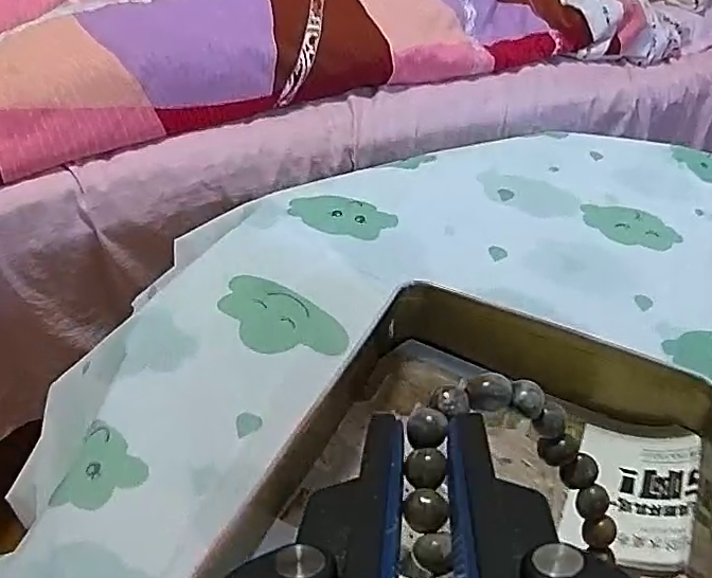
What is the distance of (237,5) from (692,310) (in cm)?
70.3

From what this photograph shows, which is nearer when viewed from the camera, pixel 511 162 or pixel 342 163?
pixel 511 162

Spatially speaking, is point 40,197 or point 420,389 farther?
point 40,197

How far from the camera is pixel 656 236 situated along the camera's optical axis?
39.1 cm

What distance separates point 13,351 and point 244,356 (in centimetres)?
54.8

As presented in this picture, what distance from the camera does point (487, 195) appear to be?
1.369 feet

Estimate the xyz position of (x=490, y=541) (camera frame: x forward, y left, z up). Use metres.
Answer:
(0.082, -0.018, -0.034)

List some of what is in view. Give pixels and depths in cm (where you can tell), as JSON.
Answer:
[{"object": "open tin box", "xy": [561, 341], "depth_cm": 26.7}, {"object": "brown bead bracelet", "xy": [582, 468]}, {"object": "bed", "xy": [221, 85], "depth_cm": 77.4}]

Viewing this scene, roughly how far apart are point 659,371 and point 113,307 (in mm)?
646

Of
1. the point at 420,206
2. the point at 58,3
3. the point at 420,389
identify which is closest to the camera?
the point at 420,389

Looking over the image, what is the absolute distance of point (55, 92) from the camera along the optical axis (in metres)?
0.679

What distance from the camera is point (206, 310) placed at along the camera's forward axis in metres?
0.312

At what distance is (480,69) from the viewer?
3.195ft

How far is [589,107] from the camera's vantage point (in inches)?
40.17

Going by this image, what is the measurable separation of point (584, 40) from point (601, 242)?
867 mm

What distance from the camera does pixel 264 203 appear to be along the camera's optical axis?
398 mm

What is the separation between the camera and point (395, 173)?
43.1 centimetres

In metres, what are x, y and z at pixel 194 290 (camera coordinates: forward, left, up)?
(0.325, 0.082, -0.001)
